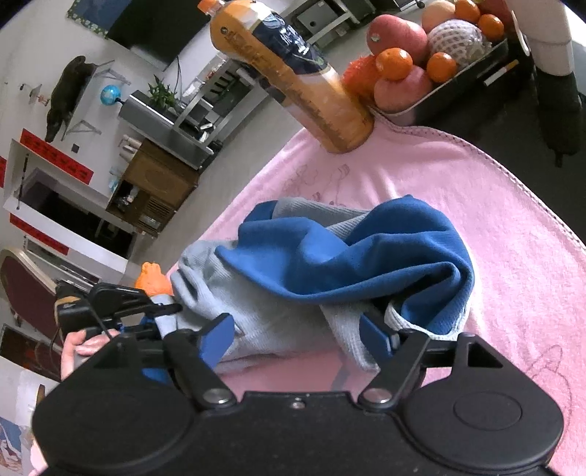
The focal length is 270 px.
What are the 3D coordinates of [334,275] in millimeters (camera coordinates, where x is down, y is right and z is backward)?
(18, 29, -223)

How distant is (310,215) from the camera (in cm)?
35.6

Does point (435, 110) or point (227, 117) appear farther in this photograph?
point (227, 117)

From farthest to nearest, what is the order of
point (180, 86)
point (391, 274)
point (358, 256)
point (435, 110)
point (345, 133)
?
point (180, 86) → point (345, 133) → point (435, 110) → point (358, 256) → point (391, 274)

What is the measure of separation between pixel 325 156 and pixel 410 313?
32.1 cm

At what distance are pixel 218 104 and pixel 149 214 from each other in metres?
1.225

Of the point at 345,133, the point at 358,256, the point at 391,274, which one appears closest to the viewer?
the point at 391,274

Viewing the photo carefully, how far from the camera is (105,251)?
321.1 cm

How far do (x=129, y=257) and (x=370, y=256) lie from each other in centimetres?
406.7

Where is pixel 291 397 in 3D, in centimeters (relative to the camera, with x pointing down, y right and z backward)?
(3.4, -0.2, -5.8)

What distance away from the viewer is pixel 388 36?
0.253 meters

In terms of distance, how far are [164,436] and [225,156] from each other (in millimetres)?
2269

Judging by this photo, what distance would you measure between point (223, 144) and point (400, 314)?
2.449 meters

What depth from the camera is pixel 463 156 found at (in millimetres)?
245

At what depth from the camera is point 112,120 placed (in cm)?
188.0

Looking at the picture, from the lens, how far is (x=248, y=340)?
27.9 cm

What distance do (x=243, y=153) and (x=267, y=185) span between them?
1.508 m

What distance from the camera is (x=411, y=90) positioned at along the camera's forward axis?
10.53 inches

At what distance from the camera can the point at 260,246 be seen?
1.177 feet

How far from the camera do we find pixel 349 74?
0.332 m

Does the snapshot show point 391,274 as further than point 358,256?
No

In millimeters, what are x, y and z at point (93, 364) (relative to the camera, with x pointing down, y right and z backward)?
(34, -62, -61)

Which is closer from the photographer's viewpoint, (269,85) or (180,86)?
(269,85)
